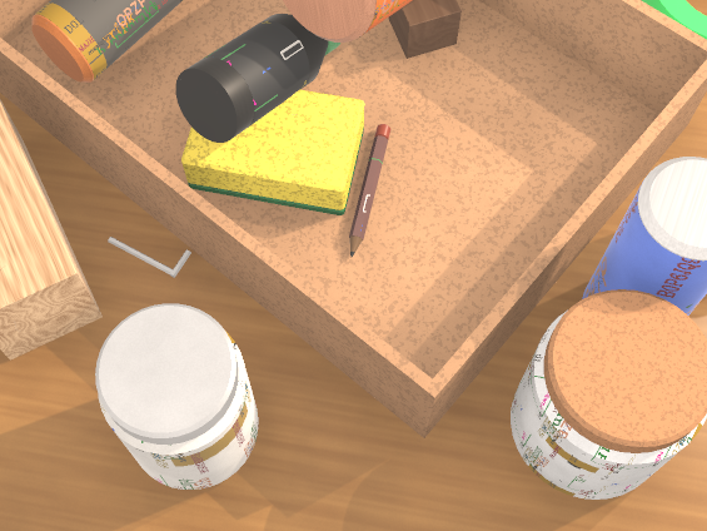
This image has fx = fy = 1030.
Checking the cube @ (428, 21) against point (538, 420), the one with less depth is point (538, 420).
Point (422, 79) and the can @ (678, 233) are twenty-four centimetres apart.
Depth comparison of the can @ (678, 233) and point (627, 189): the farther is point (627, 189).
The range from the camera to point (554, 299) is sixty centimetres.
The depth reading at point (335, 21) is fifty-eight centimetres.
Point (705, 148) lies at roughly sixty-four centimetres from the camera.
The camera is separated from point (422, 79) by sixty-six centimetres.
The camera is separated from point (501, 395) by fifty-seven centimetres.
